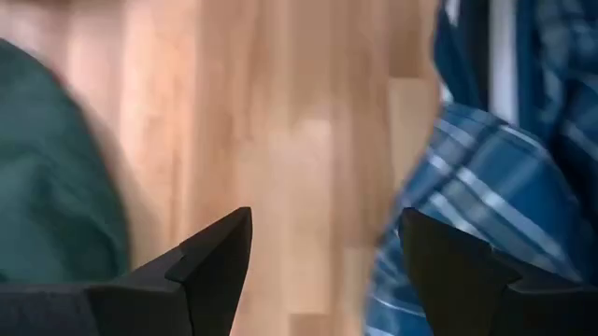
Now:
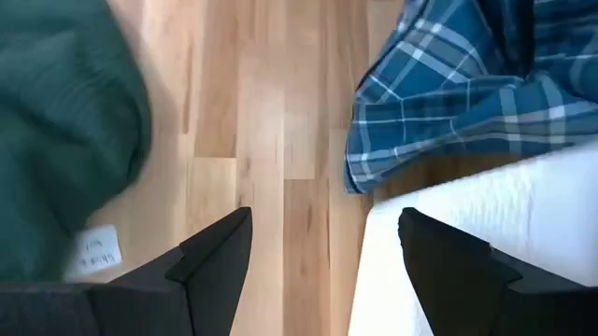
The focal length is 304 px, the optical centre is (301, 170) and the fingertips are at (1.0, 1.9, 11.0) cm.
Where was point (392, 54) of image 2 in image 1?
[429, 211]
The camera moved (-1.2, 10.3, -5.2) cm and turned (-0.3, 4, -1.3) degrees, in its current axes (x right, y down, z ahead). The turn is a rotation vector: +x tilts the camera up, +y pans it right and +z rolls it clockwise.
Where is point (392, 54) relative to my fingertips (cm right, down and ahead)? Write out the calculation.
Same point in image 1: (429, 211)
Lens distortion: small
With the camera's turn undone = (429, 211) rotated by (0.3, -4, 1.3) degrees = (404, 211)
Disparity in y = 211 - 54 = 157 px
Pixels from centre = 211 - 170 = 41 px
Depth = (focal length * move down - pixels from centre * move ahead) / disparity = (304 * 10.3 - 41 * (-5.2)) / 157 = (3131.2 - (-213.2)) / 157 = 3344.4 / 157 = 21.3 cm
Right of the camera = (x - centre x) * depth / focal length = (392 - 301) * 21.3 / 304 = 6.4 cm
Down from the camera = (y - centre y) * depth / focal length = (54 - 170) * 21.3 / 304 = -8.1 cm
Offset = (right, down, depth) - fingertips = (6.4, -8.1, 21.3) - (1.0, 1.9, 11.0) = (5.4, -10.0, 10.3) cm
Between the fingers? no
